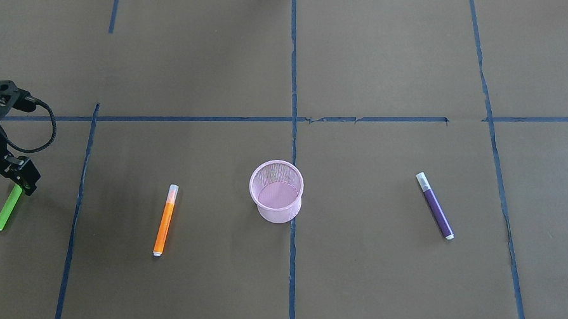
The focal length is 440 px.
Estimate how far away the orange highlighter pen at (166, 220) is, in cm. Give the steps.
Edge pixels: (156, 256), (175, 184)
Real span: about 13.6 cm
Span in pixels = sqrt((175 - 156)^2 + (256 - 184)^2) = 74 px
Distance from the camera = focal length * real span / span in pixels = 440 * 13.6 / 74 = 80.9 cm
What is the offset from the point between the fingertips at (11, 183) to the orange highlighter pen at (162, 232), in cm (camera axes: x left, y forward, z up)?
-28.5, -1.8, -8.8
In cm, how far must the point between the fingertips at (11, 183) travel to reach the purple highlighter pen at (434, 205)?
78.4
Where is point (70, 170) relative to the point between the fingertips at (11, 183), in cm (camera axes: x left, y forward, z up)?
-9.1, 3.4, 2.5
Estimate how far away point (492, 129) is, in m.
0.896
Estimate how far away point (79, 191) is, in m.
0.836
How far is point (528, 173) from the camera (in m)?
0.860
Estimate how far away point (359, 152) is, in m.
0.872
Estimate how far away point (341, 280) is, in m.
0.789
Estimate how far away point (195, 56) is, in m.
0.946
